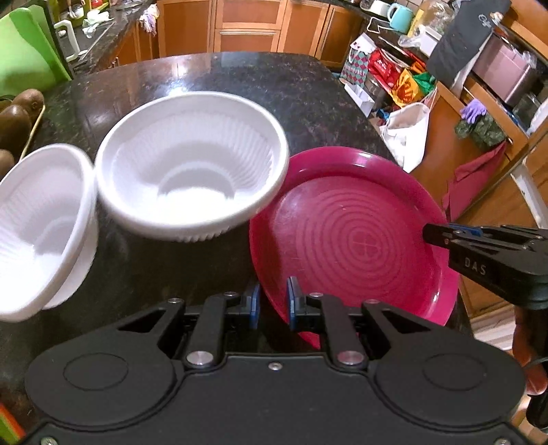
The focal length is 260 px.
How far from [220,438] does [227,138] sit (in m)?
0.205

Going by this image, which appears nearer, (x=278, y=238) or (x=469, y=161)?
(x=278, y=238)

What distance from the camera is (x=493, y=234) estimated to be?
176mm

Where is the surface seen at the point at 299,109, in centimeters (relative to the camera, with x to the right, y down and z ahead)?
(2.9, -14.3, 29.7)

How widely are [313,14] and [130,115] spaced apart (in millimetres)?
2513

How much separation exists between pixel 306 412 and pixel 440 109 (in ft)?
5.212

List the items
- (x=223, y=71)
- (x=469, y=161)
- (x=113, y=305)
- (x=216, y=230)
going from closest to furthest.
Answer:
1. (x=216, y=230)
2. (x=113, y=305)
3. (x=223, y=71)
4. (x=469, y=161)

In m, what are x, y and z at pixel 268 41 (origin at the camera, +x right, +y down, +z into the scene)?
(-0.080, -1.730, 1.991)

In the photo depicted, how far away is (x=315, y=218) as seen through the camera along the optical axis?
202 millimetres

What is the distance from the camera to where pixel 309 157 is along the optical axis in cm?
22.0

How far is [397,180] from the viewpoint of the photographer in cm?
22.6

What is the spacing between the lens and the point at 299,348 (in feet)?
0.530

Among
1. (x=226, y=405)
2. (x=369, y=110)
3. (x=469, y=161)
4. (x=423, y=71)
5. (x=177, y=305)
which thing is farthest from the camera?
(x=369, y=110)

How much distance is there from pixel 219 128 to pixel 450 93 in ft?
4.731

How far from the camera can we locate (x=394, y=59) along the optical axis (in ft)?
4.697

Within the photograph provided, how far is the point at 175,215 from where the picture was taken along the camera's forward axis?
7.67 inches

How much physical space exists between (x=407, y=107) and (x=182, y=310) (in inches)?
59.86

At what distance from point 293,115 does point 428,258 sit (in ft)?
0.710

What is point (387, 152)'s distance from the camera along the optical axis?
0.934 ft

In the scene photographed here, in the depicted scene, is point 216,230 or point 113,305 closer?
point 216,230

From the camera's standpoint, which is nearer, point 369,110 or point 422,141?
point 422,141

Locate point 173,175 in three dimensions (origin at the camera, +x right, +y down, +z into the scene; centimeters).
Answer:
(-9.0, -4.3, 21.0)

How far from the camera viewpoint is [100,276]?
0.531ft
